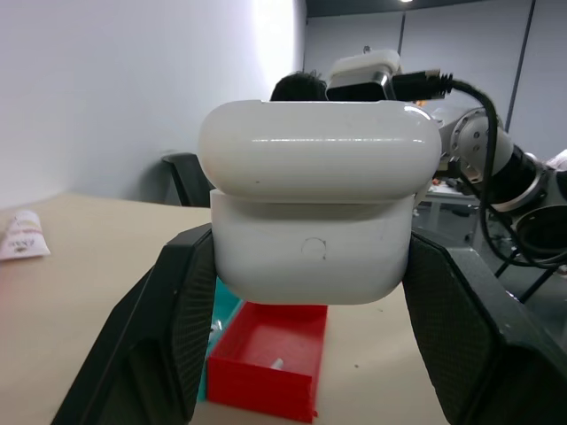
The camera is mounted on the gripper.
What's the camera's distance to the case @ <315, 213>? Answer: The estimated depth of the case @ <315, 213> from the camera is 8.4 cm.
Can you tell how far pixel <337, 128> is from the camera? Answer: In this image, the depth of pixel <337, 128> is roughly 7.5 cm.
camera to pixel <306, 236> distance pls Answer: The range from the camera to pixel <306, 236> is 8.5 cm.
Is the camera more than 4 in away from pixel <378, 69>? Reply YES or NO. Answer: YES
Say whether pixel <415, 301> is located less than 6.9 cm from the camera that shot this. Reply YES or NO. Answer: NO
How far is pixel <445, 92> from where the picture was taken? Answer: The range from the camera to pixel <445, 92> is 21.6 cm.
